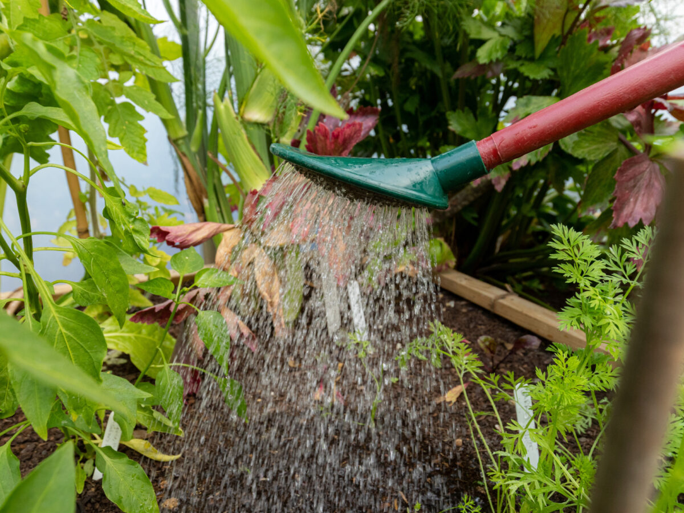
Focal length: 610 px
[request] Quick check: width of the white plastic plant marker at (526, 422)? Measure in millimetres. Digits only.
[reply] 15
[request] how long is the thing, the green spray head
Measure in millimetres. Digits only.
[reply] 179
[request] Camera distance of the white plastic plant marker at (526, 422)? Measure in millimetres. Digits only.
[reply] 625
